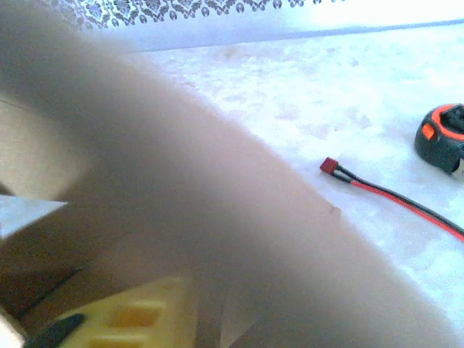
Moving the red plug away from the photo's centre by pulling: which side is the puller on, right or left? right
Would moving the gripper leftward in the image take it from the red plug toward the tape measure? no
Going to the tape measure and then back again, does the gripper move leftward first, in the camera's view? no
